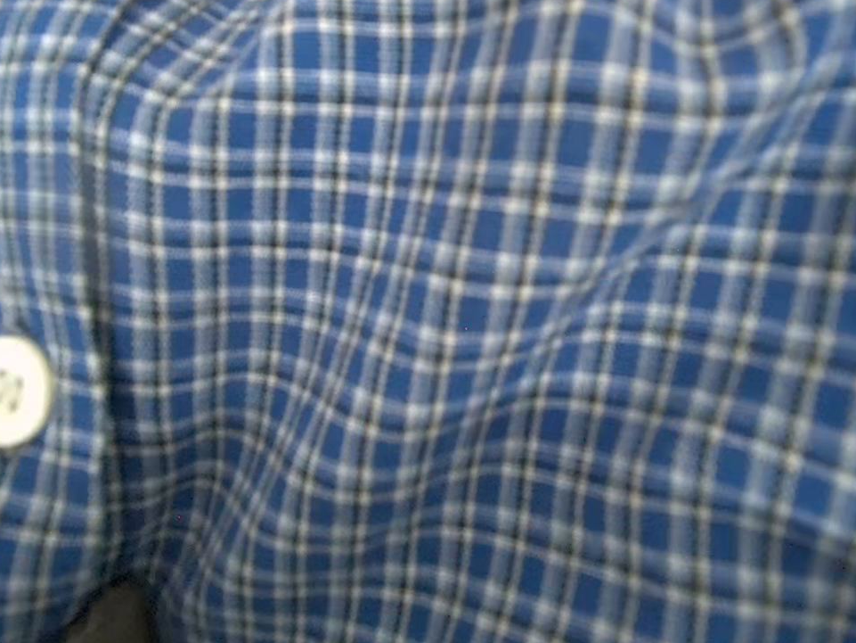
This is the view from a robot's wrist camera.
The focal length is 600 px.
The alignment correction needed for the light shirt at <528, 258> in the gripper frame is 1.1 centimeters to the right and 5.4 centimeters up.
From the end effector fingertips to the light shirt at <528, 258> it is 5.5 centimeters.
